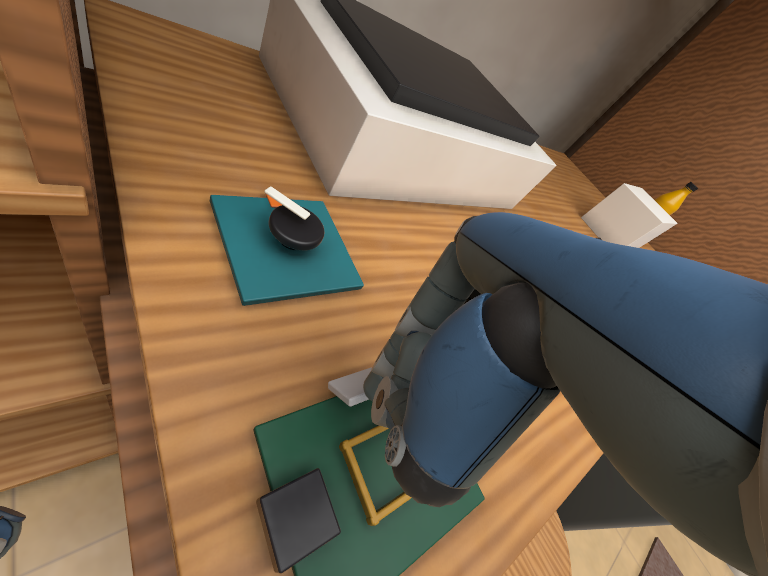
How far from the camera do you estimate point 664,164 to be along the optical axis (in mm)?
1266

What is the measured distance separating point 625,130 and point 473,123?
1222mm

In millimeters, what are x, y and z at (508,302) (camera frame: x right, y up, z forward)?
(42, -5, 112)

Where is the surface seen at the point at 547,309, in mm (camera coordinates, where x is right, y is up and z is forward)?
(49, -7, 99)

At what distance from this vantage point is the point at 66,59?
184mm

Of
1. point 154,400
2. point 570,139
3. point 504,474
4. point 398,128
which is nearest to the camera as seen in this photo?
point 154,400

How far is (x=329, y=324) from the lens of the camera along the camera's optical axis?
35.0 centimetres

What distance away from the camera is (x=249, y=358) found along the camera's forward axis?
0.289 m

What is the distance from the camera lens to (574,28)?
1.257 meters

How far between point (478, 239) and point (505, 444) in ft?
0.295

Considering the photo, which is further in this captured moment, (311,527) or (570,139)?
(570,139)

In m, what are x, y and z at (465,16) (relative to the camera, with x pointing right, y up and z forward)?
(0.256, 0.852, 1.031)

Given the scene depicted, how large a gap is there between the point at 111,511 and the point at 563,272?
42.23 inches

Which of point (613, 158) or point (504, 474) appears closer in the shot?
point (504, 474)

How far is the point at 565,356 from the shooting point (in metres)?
0.089

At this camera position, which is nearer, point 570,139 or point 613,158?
point 613,158

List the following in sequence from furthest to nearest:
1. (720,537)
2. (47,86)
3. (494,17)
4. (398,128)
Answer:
(494,17) > (398,128) > (47,86) > (720,537)

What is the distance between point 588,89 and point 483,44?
0.815 meters

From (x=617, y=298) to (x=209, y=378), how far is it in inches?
10.99

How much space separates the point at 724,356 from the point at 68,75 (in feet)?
1.013

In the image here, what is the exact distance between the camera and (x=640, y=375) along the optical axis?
7.0 centimetres

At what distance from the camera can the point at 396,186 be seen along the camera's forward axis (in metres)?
0.522

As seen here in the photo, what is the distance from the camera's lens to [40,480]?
0.727 m
